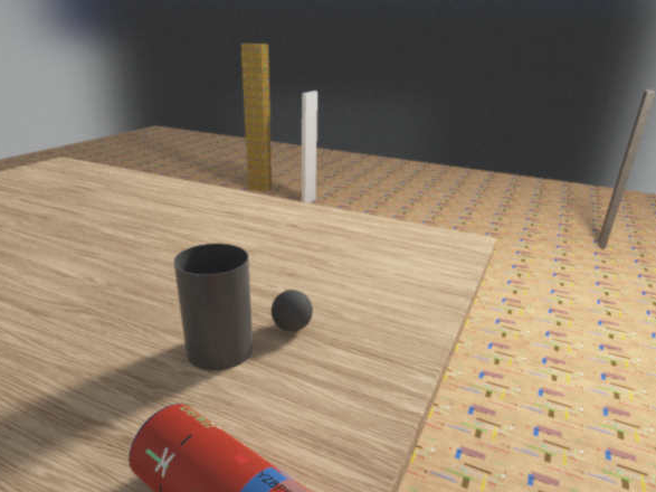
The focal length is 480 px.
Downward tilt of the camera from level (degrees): 24
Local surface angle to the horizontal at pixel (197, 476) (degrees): 36
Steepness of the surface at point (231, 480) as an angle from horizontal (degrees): 15
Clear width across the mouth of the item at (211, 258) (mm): 62
